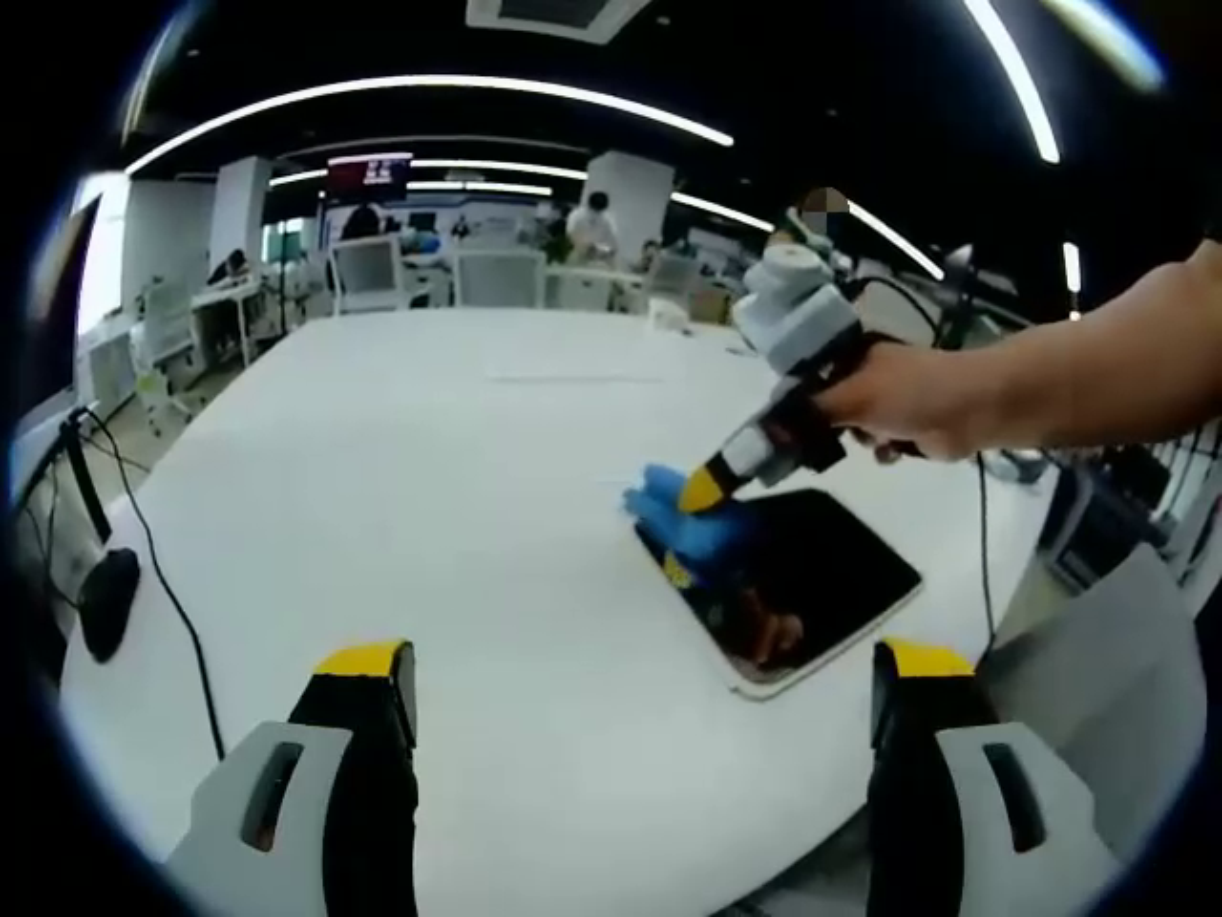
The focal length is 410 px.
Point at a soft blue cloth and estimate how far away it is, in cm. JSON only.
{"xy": [707, 539], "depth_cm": 27.3}
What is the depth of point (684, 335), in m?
1.06
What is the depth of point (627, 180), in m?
4.59
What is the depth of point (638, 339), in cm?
89.9
